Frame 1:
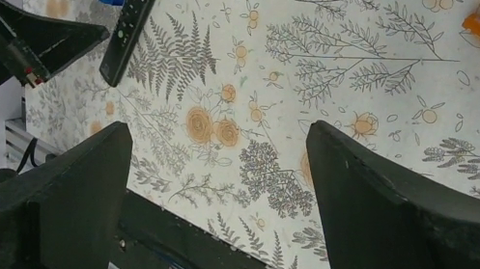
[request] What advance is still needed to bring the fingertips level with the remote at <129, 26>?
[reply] approx. 28.4 centimetres
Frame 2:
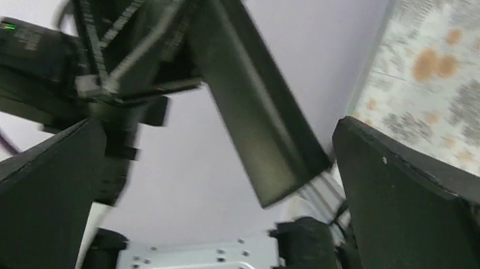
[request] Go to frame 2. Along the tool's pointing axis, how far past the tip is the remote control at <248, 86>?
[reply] approx. 0.5 centimetres
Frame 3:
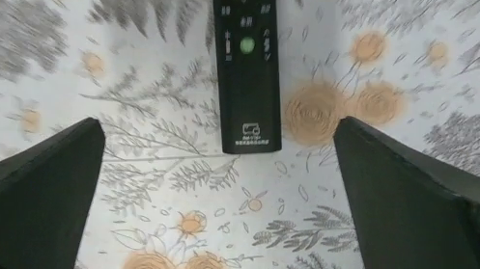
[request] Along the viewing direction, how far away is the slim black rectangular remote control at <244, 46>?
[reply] approx. 26.2 centimetres
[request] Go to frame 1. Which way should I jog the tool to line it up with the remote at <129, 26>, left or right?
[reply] left
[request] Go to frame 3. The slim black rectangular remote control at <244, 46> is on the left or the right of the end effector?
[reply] right
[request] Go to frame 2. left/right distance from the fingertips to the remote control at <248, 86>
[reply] right by 1.0 centimetres
